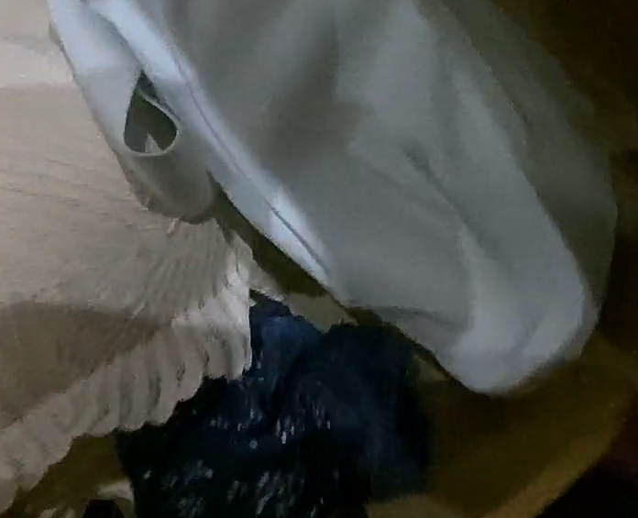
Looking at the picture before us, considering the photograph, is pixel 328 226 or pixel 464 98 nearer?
pixel 328 226

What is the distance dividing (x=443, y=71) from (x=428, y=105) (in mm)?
14

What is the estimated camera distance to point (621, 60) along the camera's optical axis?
0.635 feet

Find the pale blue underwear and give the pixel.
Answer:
(365,134)

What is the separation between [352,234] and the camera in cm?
12.5

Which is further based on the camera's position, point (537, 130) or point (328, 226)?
point (537, 130)

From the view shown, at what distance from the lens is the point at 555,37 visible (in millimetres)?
210

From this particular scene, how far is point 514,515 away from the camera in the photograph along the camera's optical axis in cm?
12.6

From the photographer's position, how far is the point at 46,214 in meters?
0.128

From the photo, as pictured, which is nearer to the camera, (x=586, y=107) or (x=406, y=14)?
(x=406, y=14)

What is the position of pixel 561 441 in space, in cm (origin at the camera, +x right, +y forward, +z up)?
(6.8, 14.0, -4.6)

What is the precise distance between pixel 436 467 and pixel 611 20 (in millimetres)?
179

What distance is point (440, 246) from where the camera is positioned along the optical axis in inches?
5.30

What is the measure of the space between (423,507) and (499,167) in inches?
3.88

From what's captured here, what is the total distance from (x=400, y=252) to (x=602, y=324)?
0.101 m

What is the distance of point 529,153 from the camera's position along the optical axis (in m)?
0.166

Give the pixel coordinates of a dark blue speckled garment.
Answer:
[255, 455]

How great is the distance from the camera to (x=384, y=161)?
13.5cm

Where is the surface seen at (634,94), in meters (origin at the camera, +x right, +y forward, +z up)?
(0.128, 0.197, 0.071)
